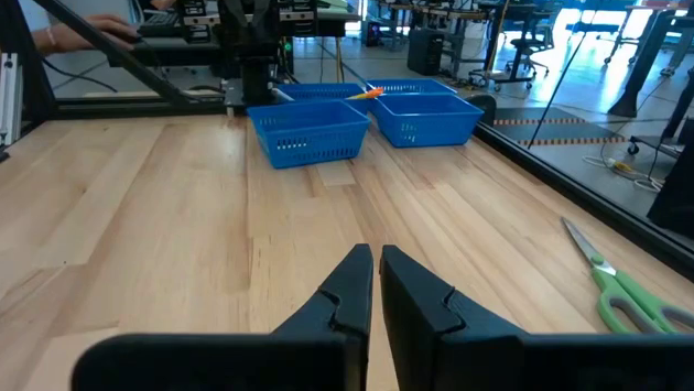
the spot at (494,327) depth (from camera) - 0.06 metres
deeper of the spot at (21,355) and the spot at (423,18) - the spot at (423,18)
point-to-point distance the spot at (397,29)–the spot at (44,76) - 5.53 metres
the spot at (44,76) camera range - 0.59 metres
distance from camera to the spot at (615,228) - 0.39 metres
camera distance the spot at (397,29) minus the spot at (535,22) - 1.10 metres
